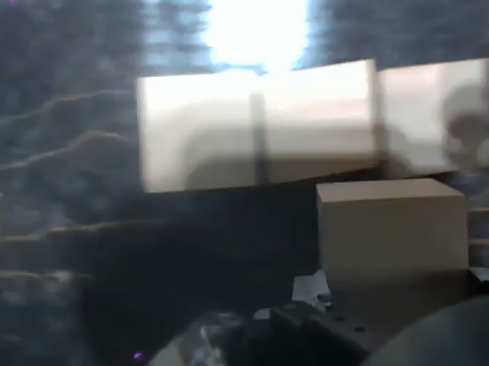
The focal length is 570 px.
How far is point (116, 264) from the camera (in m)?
0.296
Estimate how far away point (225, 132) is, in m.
0.294
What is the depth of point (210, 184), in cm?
29.7
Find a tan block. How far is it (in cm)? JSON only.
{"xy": [317, 91], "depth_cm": 29.8}
